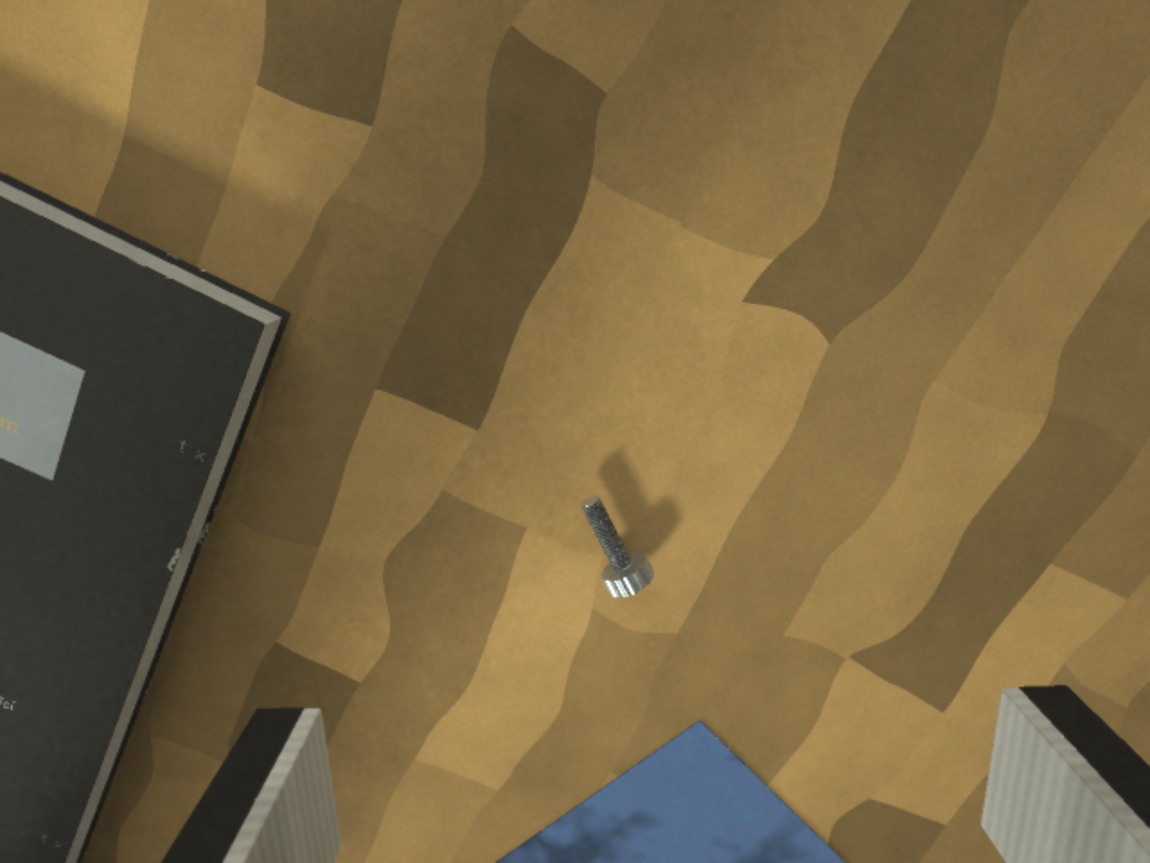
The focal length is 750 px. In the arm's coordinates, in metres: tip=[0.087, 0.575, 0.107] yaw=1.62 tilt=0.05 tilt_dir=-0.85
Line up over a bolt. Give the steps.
Bolt: pixel (622, 561)
Where the gripper would land: (629, 465)
Offset right in the image ~ -0.002 m
Offset up in the image ~ -0.026 m
Image right, in the arm's axes = (cos(yaw), sin(yaw)) = (cos(1.62), sin(1.62)) = (-0.049, 0.999)
Image up, in the arm's axes = (-sin(yaw), cos(yaw)) = (-0.999, -0.049)
Move = offset right * image right + offset up * image up = -0.002 * (-0.049, 0.999) + (-0.026) * (-0.999, -0.049) = (0.026, -0.001) m
Target = tip + move = (0.087, 0.575) + (0.026, -0.001) = (0.113, 0.574) m
Length of the move = sqrt(0.026**2 + (-0.001)**2) = 0.026 m
Lined up to begin with (within 0.02 m)? 0.026 >= 0.02, so no
